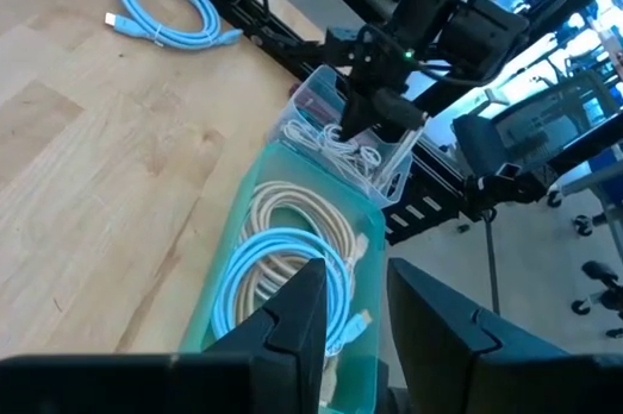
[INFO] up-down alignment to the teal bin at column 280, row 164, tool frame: down by 6.0 centimetres
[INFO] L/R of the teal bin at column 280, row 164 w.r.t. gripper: left
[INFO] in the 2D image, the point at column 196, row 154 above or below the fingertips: above
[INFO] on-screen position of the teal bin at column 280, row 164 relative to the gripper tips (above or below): above
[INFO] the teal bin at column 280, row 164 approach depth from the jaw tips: 36.0 centimetres
